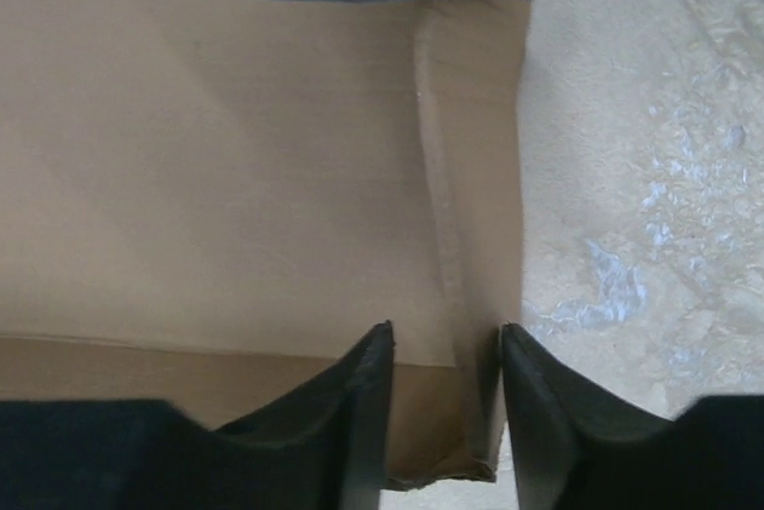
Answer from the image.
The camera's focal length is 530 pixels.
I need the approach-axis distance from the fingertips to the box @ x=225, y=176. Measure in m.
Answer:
about 0.059 m
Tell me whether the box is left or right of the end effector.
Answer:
left
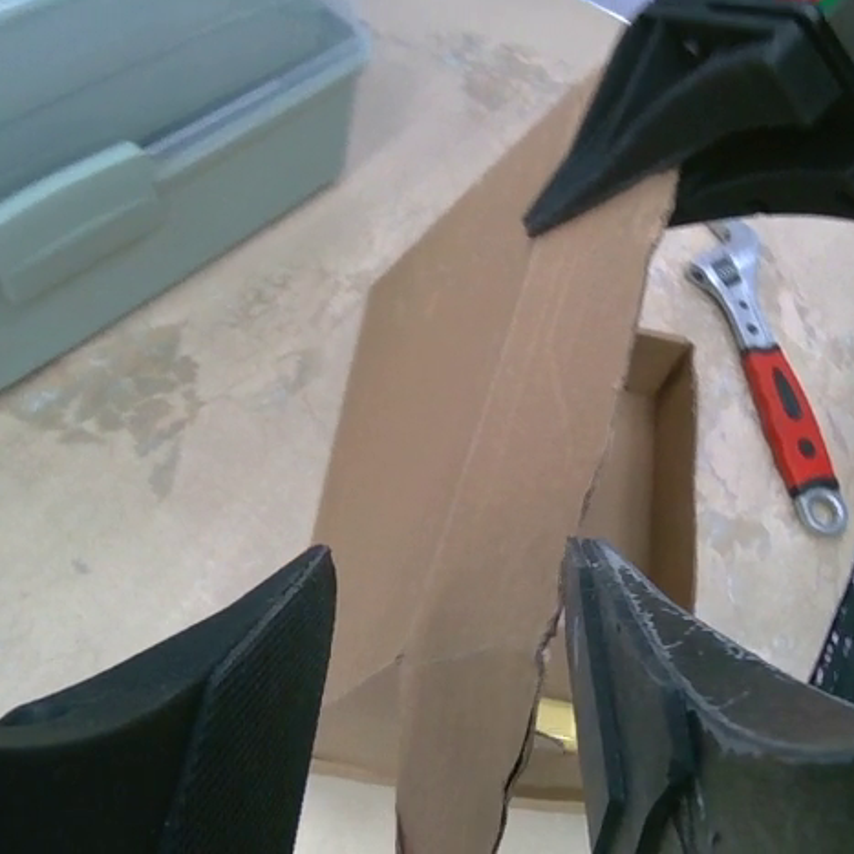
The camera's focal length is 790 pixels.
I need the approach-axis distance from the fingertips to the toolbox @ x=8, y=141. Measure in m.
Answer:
about 0.257 m
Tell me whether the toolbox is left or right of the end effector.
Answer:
left
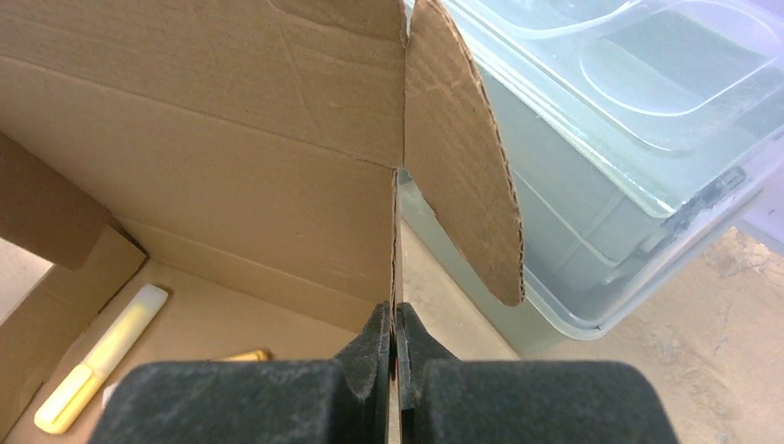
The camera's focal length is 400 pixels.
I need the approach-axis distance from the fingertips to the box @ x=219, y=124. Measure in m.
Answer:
about 0.036 m
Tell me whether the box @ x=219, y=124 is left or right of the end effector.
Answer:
left
